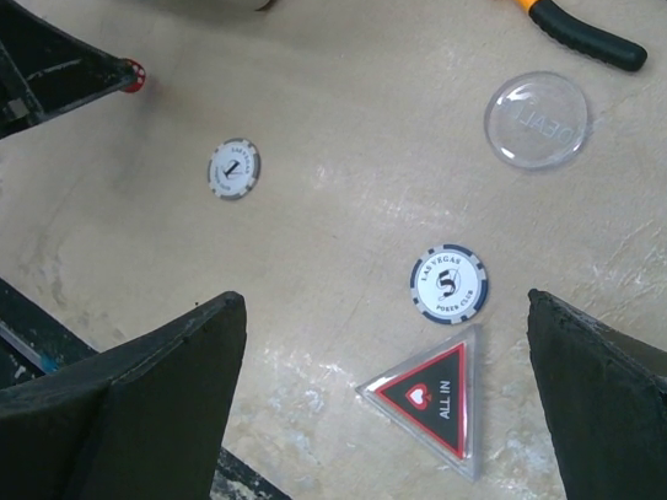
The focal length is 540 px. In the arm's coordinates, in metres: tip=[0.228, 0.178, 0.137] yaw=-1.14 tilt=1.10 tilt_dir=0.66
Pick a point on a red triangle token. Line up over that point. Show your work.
Red triangle token: pixel (421, 392)
Going straight down, the gripper lands at: (493, 322)
Error right in the picture ~ -0.034 m
Error up in the picture ~ -0.034 m
Picture right, in the arm's axes = (cos(yaw), sin(yaw)) = (cos(-1.14), sin(-1.14)) = (0.418, -0.909)
Picture up, in the arm's axes = (-sin(yaw), cos(yaw)) = (0.909, 0.418)
Move = error right * picture right + error up * picture up = -0.034 * (0.418, -0.909) + (-0.034) * (0.909, 0.418) = (-0.045, 0.017) m
Goal = tip + move = (0.228, 0.178) + (-0.045, 0.017) = (0.183, 0.195) m
Length of the move = sqrt((-0.045)**2 + 0.017**2) = 0.048 m
Already lined up (within 0.02 m)? 0.048 >= 0.02, so no
